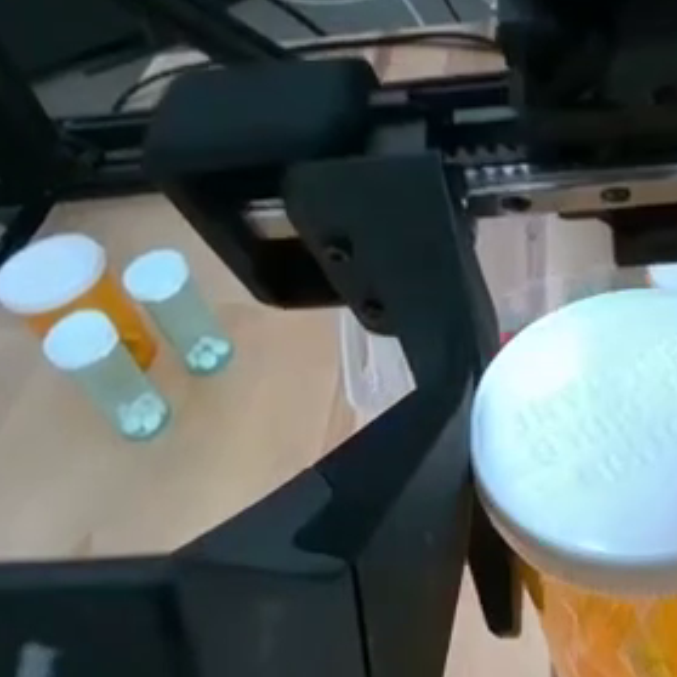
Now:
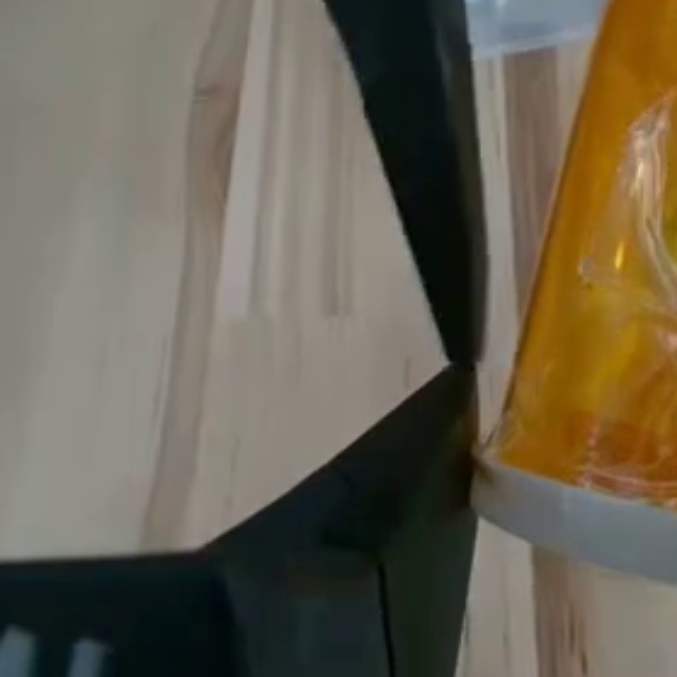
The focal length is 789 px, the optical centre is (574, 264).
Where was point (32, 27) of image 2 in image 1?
[179, 501]
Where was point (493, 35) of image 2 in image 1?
hidden
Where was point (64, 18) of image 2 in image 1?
[203, 490]
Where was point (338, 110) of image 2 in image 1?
hidden
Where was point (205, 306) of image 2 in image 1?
out of view
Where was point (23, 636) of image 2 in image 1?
on the gripper
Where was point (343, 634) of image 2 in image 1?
on the gripper
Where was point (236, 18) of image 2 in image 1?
hidden
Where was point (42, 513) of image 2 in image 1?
out of view
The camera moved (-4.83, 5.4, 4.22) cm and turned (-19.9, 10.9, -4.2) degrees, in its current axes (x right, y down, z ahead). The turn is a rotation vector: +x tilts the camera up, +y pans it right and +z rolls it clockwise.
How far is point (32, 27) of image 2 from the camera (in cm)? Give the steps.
Same point in image 1: (179, 501)
Lens distortion: too large to triangulate
Estimated depth ~ 26.2 cm
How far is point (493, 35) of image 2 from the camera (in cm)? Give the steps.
Same point in image 1: hidden, so can't triangulate
Estimated depth ~ 26.4 cm
